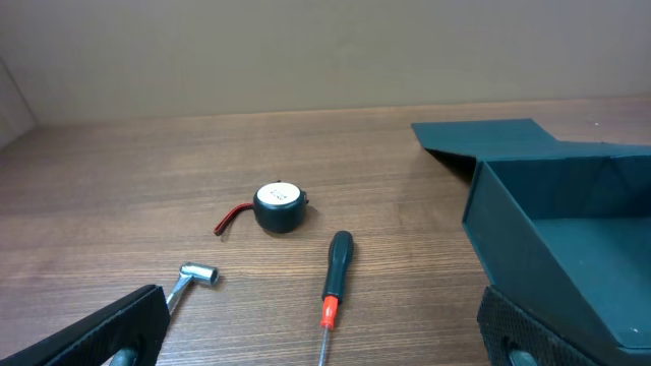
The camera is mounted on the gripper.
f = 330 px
1. From where the camera stands, is the surface at (282, 62) or the surface at (408, 240) closer?
surface at (408, 240)
2. Where in the image do you see the metal socket wrench, and how far from the camera (in m)? Not visible? Then just say none.
(193, 277), 0.296 m
3. Where along the depth axis is the round black tape measure, counting from the camera? Measure in m. Digits only. Not visible? Then just say none.
0.328
